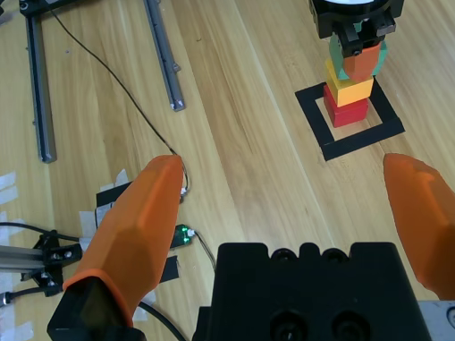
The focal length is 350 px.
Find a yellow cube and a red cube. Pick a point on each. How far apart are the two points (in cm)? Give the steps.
Yellow cube: pixel (346, 90), depth ≈ 36.3 cm
Red cube: pixel (352, 113), depth ≈ 40.9 cm
Gap across the image ≈ 2.5 cm
Depth gap = 40.9 − 36.3 = 4.6 cm
Straight-line distance = √(gap across the image² + depth gap²) = √(2.5² + 4.6²) = 5.2 cm
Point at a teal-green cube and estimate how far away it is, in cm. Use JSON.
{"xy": [383, 45], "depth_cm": 29.7}
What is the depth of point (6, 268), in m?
0.351
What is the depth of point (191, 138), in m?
0.452
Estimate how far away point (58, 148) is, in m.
0.474
